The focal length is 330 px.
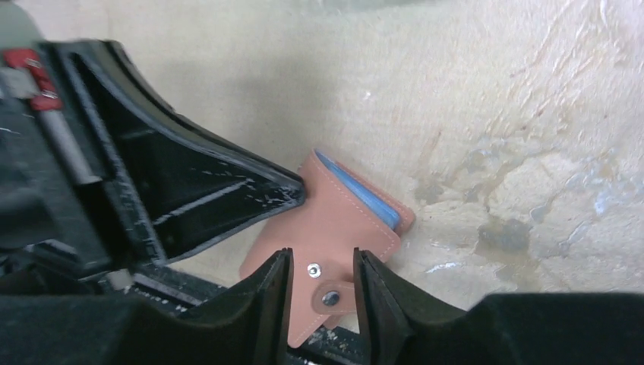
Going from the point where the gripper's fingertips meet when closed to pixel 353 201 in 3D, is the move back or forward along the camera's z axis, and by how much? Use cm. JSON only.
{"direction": "forward", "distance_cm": 3.8}

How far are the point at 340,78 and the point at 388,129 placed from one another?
42 millimetres

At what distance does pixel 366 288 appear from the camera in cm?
11.8

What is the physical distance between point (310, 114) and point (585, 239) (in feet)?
0.531

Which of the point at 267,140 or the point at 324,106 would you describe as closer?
the point at 324,106

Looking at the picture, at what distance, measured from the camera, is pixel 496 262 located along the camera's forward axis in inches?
7.04

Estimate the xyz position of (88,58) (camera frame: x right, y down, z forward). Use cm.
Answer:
(-8.7, -4.6, 11.7)

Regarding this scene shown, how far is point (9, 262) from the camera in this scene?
0.391 metres

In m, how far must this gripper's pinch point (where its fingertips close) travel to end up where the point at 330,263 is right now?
0.049

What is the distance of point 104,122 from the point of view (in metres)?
0.127

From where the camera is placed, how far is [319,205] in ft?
0.641

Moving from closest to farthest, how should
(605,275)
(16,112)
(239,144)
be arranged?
(16,112)
(605,275)
(239,144)

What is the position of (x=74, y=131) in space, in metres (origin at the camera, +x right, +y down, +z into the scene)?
(-0.093, -0.020, 0.119)

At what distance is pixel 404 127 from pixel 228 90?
126mm

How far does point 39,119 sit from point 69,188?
0.026m

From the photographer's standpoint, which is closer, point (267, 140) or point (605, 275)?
point (605, 275)

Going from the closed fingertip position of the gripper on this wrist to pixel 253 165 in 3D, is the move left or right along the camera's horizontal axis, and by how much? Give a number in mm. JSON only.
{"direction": "left", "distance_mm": 36}

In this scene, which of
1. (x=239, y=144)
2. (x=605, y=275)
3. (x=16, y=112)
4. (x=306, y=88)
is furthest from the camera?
(x=239, y=144)

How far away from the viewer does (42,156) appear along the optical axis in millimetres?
115

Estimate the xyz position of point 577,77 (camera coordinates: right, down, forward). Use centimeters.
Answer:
(11.4, -5.0, 14.9)

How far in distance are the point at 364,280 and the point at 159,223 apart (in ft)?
0.316

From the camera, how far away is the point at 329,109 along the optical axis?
0.203m

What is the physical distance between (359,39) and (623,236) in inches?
6.50

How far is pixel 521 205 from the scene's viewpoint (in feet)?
0.553

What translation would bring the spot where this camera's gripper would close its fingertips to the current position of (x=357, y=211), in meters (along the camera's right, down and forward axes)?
(0.018, -0.013, 0.037)

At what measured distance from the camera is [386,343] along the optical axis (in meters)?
0.082
